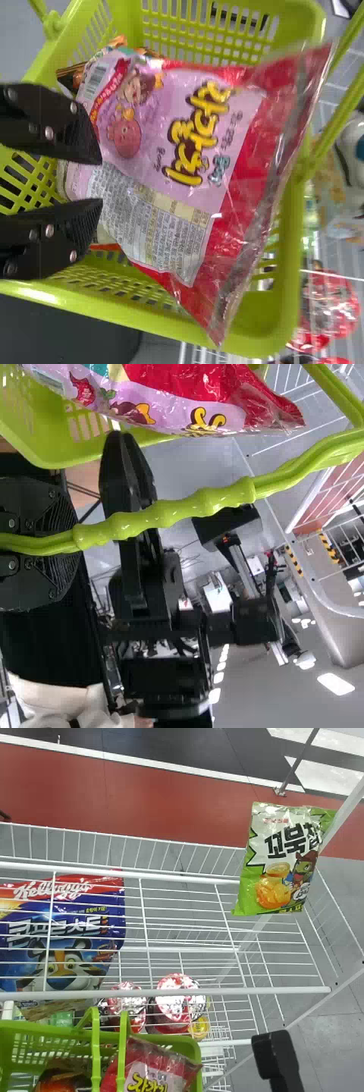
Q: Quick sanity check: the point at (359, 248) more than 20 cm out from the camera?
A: yes
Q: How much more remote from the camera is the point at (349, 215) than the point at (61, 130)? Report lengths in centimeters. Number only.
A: 23.0
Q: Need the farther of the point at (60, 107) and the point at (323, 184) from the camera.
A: point at (323, 184)
